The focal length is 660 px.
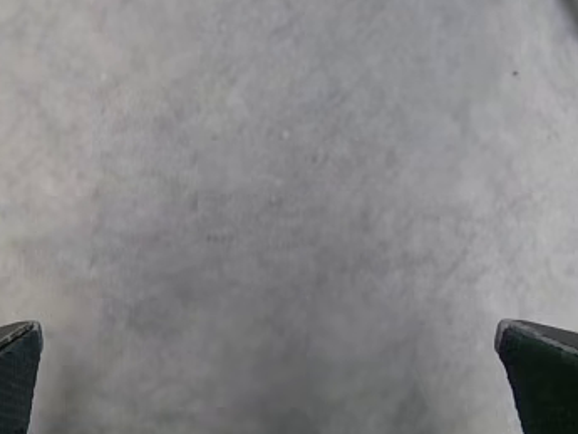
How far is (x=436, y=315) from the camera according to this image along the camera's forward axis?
0.499 ft

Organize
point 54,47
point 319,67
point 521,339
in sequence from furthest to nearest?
point 319,67 > point 54,47 > point 521,339

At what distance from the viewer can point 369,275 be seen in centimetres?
14.6

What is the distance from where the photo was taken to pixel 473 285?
158 mm

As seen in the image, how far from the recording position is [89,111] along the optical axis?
12.3 centimetres

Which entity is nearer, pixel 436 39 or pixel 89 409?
pixel 89 409

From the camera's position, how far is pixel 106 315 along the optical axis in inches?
4.69

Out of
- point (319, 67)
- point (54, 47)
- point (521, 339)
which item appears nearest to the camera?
point (521, 339)

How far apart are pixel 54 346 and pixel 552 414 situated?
80 millimetres

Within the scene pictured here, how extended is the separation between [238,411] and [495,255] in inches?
2.90

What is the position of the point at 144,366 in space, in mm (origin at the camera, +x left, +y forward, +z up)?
(27, 121, -28)

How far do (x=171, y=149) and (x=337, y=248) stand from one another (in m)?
0.041

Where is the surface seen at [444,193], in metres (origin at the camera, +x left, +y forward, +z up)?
(-0.035, 0.159, 0.005)

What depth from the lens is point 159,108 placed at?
0.130 metres

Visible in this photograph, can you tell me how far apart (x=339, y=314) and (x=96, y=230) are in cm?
5.4

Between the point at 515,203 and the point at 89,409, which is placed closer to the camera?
the point at 89,409

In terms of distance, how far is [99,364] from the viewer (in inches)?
4.62

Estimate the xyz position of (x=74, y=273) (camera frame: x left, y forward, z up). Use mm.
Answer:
(39, 118, -10)

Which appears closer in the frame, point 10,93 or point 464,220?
point 10,93

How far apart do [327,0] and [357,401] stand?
0.087 metres

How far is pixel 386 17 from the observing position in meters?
0.159

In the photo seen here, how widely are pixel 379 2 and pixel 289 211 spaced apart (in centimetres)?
5.6

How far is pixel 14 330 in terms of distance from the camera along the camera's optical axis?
0.288 ft
